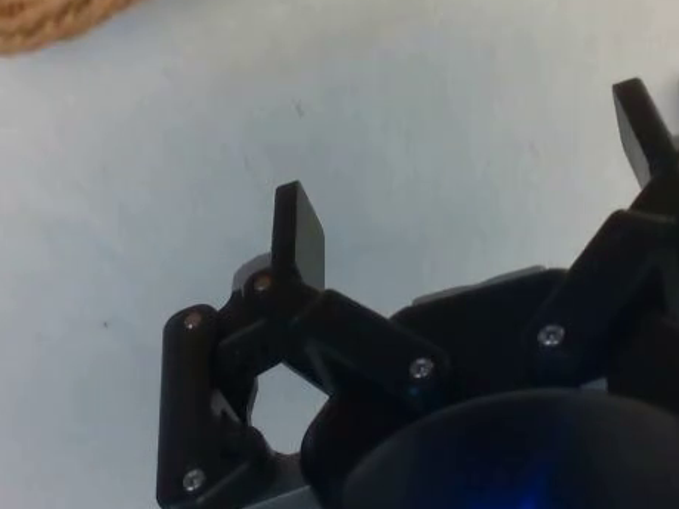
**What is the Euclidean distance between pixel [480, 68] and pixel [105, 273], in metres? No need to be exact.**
In the real scene, pixel [480, 68] and pixel [105, 273] are separated by 0.21 metres, point to point.

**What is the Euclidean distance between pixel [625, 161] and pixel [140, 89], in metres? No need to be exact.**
In the real scene, pixel [625, 161] and pixel [140, 89] are separated by 0.21 metres, point to point.

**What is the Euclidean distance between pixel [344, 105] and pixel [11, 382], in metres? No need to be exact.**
In the real scene, pixel [344, 105] and pixel [11, 382] are separated by 0.26 metres, point to point.

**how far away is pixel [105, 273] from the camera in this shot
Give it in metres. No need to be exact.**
In this image, the depth of pixel [105, 273] is roughly 0.45 metres.

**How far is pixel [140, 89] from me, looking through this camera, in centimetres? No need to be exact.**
The distance from the camera to pixel [140, 89] is 39 centimetres.

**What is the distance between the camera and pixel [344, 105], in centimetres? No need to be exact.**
Pixel [344, 105] has a depth from the camera of 39 centimetres.

